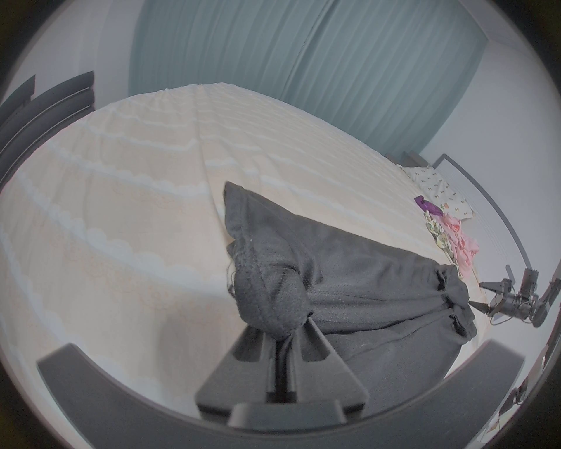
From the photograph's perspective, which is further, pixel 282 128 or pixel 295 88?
pixel 295 88

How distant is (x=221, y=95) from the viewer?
0.465m

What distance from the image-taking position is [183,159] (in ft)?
0.484

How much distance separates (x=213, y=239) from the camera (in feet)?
0.355

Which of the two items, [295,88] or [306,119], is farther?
[295,88]

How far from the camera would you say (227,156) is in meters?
0.188

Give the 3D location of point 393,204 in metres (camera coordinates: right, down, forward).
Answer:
(0.320, -0.058, 0.364)

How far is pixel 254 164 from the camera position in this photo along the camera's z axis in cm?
20.1

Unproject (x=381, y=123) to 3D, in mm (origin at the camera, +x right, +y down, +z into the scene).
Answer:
(1000, -994, 1144)

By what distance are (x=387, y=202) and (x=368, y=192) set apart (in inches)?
2.86

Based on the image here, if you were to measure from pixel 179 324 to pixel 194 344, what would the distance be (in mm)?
14

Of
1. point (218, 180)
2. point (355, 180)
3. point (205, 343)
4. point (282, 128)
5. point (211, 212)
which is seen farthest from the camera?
point (282, 128)

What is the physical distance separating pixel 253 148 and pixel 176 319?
0.248 meters

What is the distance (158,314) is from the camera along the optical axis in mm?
63

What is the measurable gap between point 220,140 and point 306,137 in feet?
0.940

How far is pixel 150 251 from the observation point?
8.3 centimetres

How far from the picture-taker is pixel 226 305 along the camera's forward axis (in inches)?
3.25

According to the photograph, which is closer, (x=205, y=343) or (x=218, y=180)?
(x=205, y=343)

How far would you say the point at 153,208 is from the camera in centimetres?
10.3

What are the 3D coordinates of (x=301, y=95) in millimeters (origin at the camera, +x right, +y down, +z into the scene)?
(183, -1110, 1049)

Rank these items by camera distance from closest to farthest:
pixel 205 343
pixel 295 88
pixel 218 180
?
1. pixel 205 343
2. pixel 218 180
3. pixel 295 88

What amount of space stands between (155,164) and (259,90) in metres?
1.398

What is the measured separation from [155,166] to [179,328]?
161 mm
